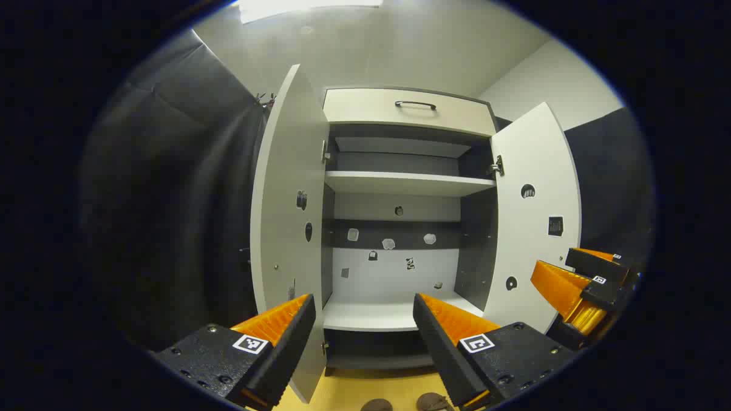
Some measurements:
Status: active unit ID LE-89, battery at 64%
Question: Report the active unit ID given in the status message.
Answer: LE-89

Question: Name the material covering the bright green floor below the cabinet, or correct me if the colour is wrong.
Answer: The floor below the cabinet is yellow rather than bright green, and its material isn't clear.

Question: Give the depth of the drawer @ <410, 112> relative to the camera.
Answer: Looks like 18.7 inches.

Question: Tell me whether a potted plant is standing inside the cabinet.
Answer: No, there is no potted plant inside the cabinet.

Question: whats closer to the camera the point @ <401, 233> or the surface at <259, 302>
Answer: The surface at <259, 302> is nearer.

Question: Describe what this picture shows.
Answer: A fisheye view shows a white and grey cabinet with its doors open, small patches stuck on its inner surfaces, and black and orange gripper fingers in the foreground.

